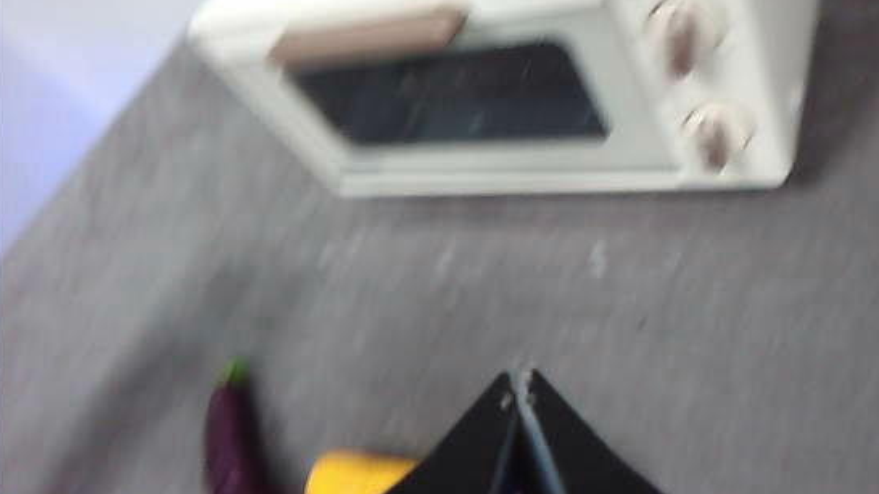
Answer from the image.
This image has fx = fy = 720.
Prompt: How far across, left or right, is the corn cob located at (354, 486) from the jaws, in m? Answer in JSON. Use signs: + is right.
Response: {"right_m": -0.096}

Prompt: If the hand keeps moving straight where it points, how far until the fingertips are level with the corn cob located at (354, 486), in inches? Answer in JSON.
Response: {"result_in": 9.1}

